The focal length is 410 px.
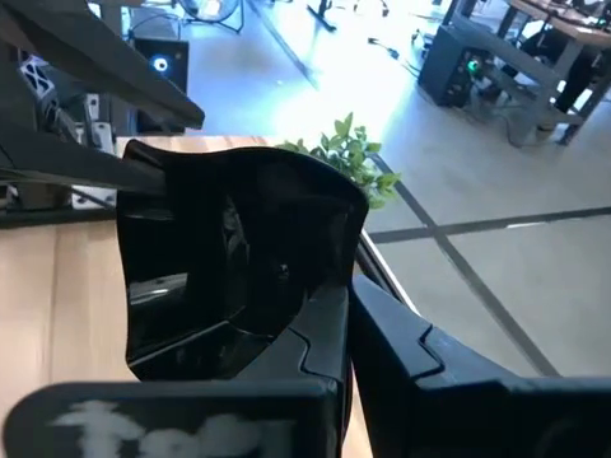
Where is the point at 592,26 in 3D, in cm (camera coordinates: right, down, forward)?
(193.0, -136.4, 269.3)

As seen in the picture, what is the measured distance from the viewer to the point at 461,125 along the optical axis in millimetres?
3140

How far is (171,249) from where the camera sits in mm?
147

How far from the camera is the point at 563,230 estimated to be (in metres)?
2.331

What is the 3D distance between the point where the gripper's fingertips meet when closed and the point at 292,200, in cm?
3.6

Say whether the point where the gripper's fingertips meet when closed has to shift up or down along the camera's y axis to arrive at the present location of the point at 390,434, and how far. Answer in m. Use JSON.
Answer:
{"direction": "down", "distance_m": 0.018}

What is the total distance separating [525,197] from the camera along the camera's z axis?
2.514 meters

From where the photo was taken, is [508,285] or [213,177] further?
[508,285]

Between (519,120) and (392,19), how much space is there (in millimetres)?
2145

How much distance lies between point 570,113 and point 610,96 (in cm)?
174.4

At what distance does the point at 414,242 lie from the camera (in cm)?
197.4

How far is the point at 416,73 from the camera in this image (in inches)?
146.23

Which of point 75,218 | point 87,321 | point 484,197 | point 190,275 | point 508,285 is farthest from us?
point 484,197

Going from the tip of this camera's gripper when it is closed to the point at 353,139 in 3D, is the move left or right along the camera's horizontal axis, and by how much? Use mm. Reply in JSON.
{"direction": "right", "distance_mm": 43}

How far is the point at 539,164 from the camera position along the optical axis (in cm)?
291.4

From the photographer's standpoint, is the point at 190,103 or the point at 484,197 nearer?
the point at 190,103

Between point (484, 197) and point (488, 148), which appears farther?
point (488, 148)

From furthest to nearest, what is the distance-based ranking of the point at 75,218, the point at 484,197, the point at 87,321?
the point at 484,197 → the point at 75,218 → the point at 87,321

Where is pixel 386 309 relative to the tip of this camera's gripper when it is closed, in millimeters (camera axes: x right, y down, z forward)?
(3, -1, -27)

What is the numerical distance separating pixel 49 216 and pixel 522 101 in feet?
11.370

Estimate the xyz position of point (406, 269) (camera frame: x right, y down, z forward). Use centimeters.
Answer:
(44.8, 17.7, 182.6)

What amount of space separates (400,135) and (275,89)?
920 mm

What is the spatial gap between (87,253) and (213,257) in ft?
1.276

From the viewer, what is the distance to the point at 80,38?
0.108m

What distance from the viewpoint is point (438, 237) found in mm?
2049

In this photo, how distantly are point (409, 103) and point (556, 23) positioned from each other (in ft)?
3.552

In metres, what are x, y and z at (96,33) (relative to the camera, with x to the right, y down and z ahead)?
(-0.055, -0.052, 0.109)
